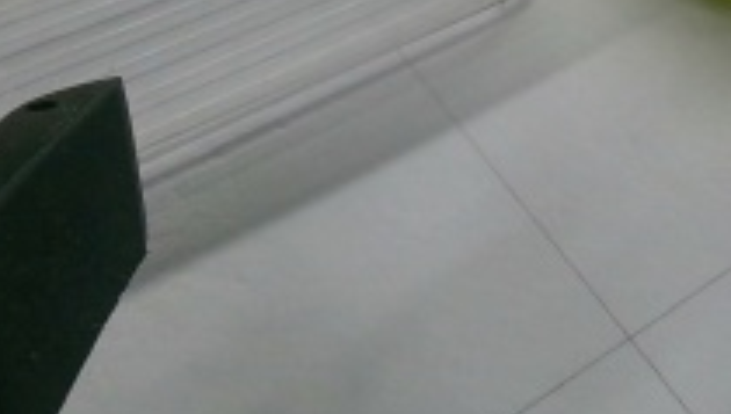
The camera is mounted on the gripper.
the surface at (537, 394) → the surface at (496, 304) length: 20 millimetres
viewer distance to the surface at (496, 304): 157 millimetres
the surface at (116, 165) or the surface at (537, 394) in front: the surface at (116, 165)
